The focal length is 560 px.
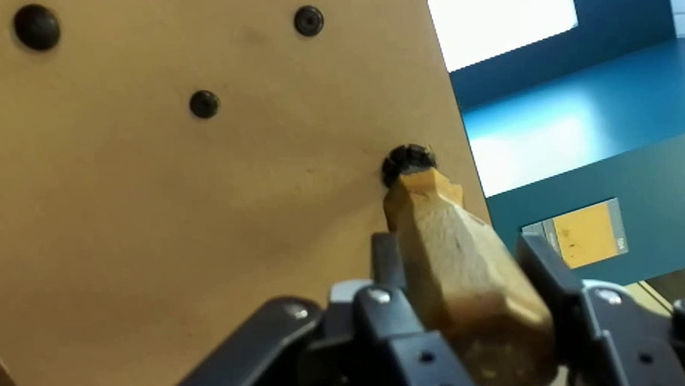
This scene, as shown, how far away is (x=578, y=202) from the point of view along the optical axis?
227.5 centimetres

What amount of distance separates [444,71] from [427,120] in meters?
0.026

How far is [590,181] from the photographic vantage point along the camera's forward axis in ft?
7.356

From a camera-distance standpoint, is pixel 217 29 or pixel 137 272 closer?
pixel 217 29

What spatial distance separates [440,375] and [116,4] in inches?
10.00

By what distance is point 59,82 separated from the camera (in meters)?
0.288

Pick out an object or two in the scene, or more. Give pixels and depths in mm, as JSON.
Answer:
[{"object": "tan handle", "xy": [475, 282], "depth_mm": 132}, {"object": "foosball table", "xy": [168, 236], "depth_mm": 313}, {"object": "black collar", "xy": [400, 162], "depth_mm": 288}]

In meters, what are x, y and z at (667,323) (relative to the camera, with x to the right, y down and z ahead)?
(0.070, 0.028, 0.118)

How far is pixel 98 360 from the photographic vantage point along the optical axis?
13.34 inches

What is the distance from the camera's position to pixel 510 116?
3229 millimetres

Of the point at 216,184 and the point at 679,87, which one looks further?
the point at 679,87

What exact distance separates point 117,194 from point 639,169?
2.322 meters

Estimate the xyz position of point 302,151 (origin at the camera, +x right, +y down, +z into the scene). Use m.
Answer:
(-0.021, -0.022, 0.296)

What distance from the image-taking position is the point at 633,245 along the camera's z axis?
7.646 feet

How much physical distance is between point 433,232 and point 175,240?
7.52 inches

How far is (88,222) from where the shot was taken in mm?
311

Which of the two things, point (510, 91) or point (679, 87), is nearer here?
point (679, 87)

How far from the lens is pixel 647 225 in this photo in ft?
7.545
